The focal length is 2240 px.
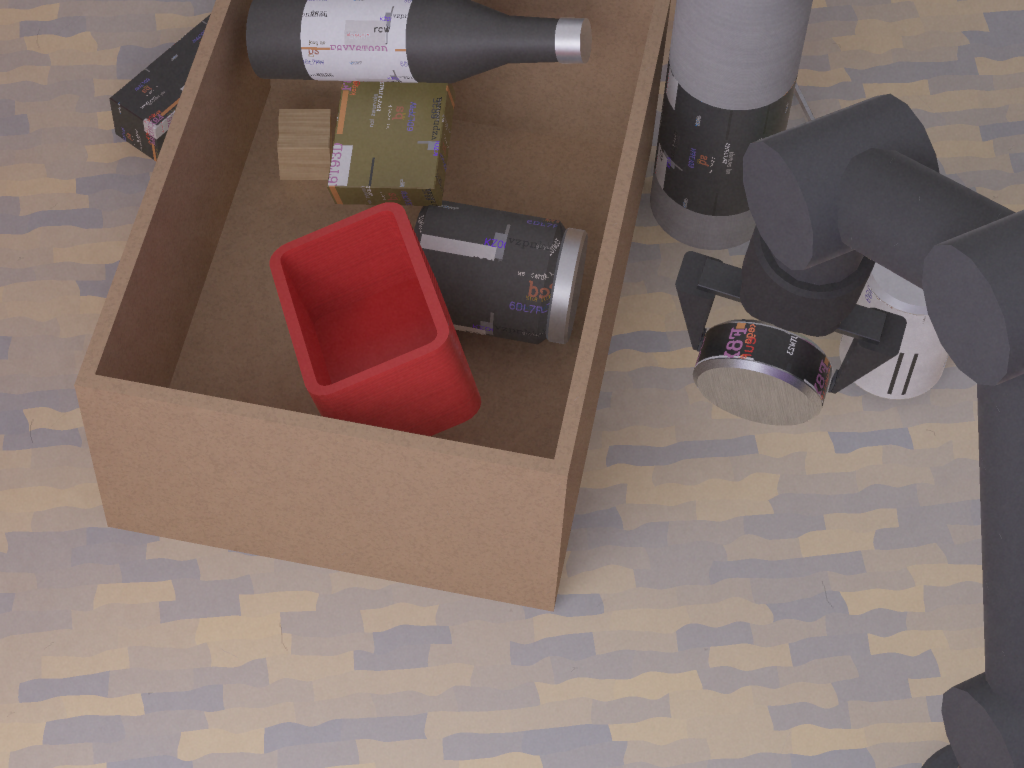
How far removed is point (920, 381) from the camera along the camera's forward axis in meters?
1.54

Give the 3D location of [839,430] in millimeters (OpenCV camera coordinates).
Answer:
(225, 32, 1542)

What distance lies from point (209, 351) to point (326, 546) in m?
0.19

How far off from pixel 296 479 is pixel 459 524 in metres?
0.10

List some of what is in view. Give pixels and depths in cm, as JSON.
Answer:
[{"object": "bin", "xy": [372, 322], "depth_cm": 148.8}, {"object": "box", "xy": [391, 143], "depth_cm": 152.6}]

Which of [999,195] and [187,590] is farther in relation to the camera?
[999,195]

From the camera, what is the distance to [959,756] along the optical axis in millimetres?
1268

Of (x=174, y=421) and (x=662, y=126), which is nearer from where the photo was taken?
(x=174, y=421)

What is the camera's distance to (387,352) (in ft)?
4.81

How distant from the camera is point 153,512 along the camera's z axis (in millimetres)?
1453

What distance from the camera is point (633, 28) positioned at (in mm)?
1562

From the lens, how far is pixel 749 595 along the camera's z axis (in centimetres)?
146.9

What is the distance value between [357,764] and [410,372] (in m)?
0.25

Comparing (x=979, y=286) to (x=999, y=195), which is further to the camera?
(x=999, y=195)

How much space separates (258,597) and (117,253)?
30.0cm

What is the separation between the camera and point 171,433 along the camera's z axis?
1.36 m

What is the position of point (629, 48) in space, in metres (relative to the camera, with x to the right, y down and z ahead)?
(0.083, -0.236, 1.579)

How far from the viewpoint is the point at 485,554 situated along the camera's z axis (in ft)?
4.63
